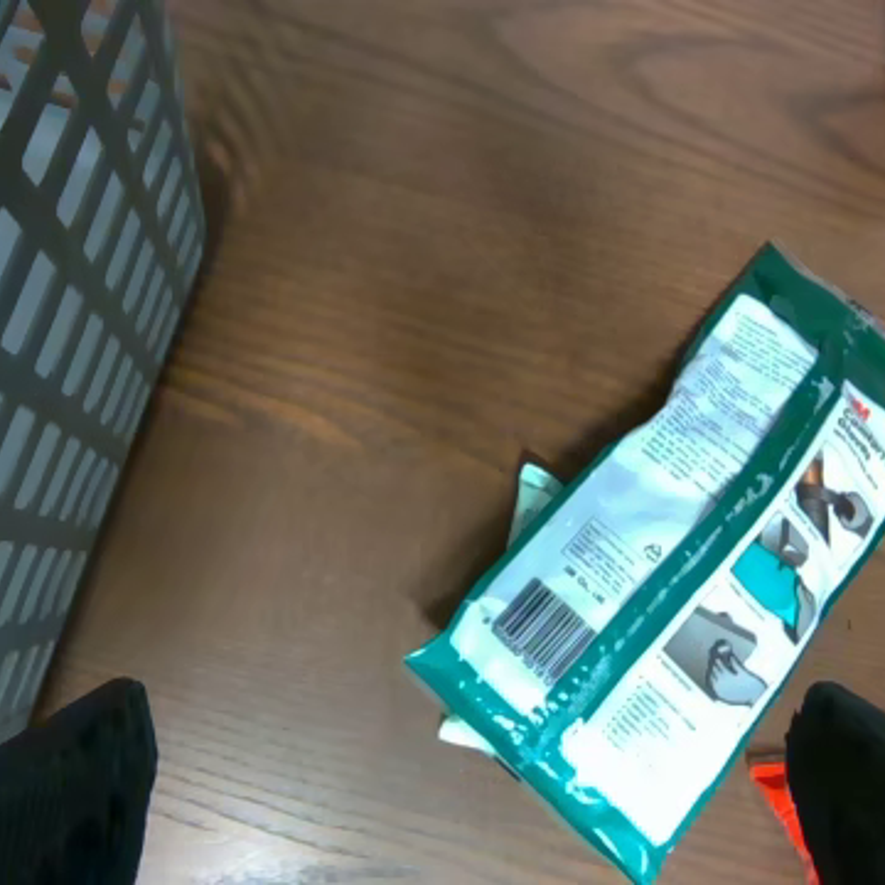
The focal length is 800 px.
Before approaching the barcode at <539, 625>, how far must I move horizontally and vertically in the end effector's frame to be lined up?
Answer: 1.2 inches to the right, 5.8 inches down
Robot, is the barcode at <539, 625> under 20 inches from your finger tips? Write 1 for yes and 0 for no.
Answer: 1
